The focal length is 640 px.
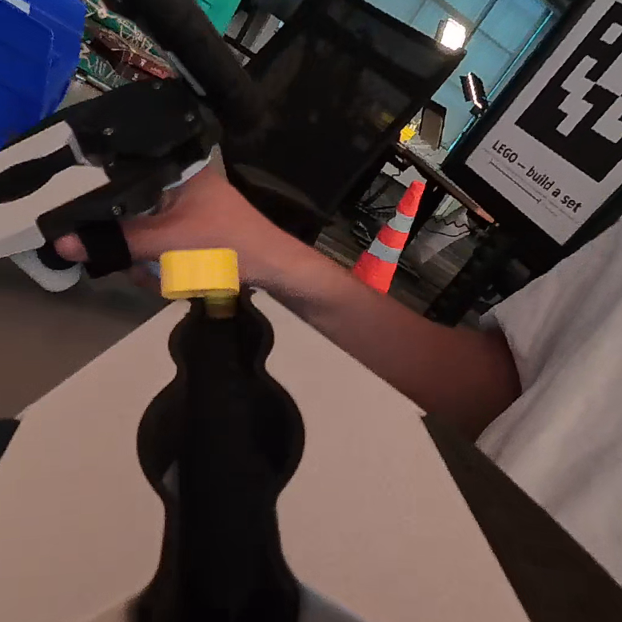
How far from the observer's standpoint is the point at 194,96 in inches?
12.87

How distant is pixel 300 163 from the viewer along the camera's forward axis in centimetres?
132.5

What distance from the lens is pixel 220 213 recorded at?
35.8 cm

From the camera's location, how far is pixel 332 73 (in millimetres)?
1386

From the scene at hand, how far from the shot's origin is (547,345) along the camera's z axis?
409 mm
